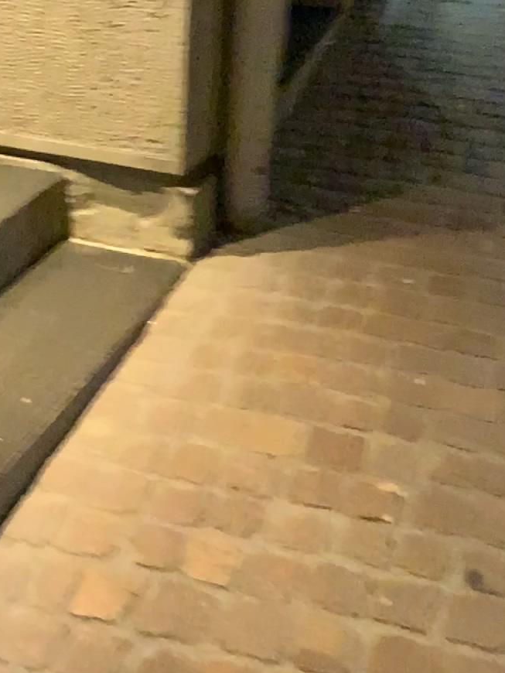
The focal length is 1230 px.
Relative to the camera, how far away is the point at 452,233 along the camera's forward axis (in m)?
2.87

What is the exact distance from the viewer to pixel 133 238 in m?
2.68

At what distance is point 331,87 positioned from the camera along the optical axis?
11.9 feet

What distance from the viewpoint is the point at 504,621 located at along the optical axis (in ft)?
5.97

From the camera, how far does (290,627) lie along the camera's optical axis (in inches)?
70.2

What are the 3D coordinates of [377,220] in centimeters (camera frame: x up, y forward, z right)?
(27, 290, 30)

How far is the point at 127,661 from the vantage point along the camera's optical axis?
171cm

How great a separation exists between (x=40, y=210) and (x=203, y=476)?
0.87m

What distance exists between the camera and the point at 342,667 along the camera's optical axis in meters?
1.72

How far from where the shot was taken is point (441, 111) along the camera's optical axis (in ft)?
11.6

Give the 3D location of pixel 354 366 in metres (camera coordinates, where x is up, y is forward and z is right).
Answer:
(-0.06, 2.37, 0.20)

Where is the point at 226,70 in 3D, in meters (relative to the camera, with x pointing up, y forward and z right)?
(0.60, 2.73, -0.06)

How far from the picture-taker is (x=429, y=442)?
2.18 metres
